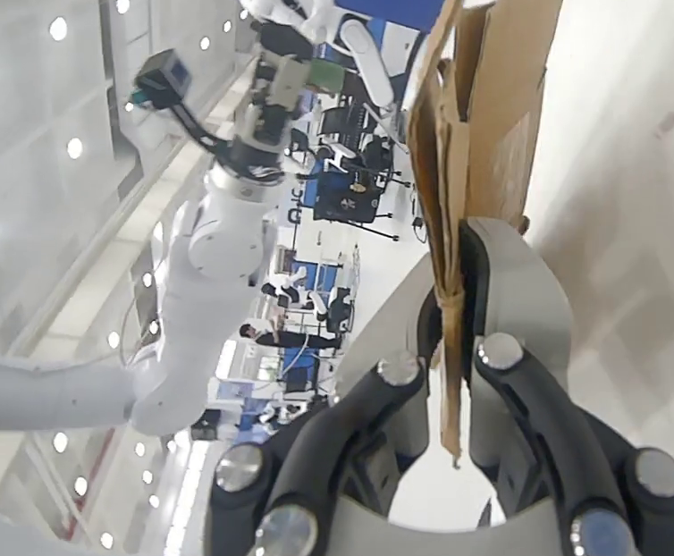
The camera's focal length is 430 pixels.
Guess how far the point at 582,287 is from the lens.
0.188 meters.
The point at 543,231 is further than the point at 671,243 by how much?
0.092 meters.
I'm wondering how far the point at 671,14 is from the point at 641,132.
0.051 meters.
How far back from the lens is the point at 645,405?
0.143 meters.
Could you work out the distance between the point at 597,297 and the point at 645,405?
0.052 meters.
Tell me if the point at 641,132 is nearer to the camera than 0.07 meters. Answer yes or no.
No.
What's the depth of the point at 597,297 in this frame?
0.177 meters.
